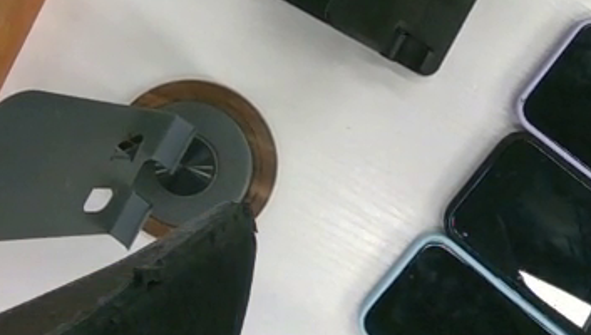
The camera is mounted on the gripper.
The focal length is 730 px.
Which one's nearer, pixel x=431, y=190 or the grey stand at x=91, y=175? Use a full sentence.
Of pixel x=431, y=190 and the grey stand at x=91, y=175, the lower depth value goes to the grey stand at x=91, y=175.

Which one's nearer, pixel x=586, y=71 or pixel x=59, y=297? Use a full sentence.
Of pixel x=586, y=71 and pixel x=59, y=297, the lower depth value goes to pixel x=59, y=297.

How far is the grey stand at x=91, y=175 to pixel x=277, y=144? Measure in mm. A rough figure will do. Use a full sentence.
The straight-line distance between the grey stand at x=91, y=175 and pixel x=277, y=144 is 110 millimetres.

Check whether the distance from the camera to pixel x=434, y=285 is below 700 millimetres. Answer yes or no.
Yes

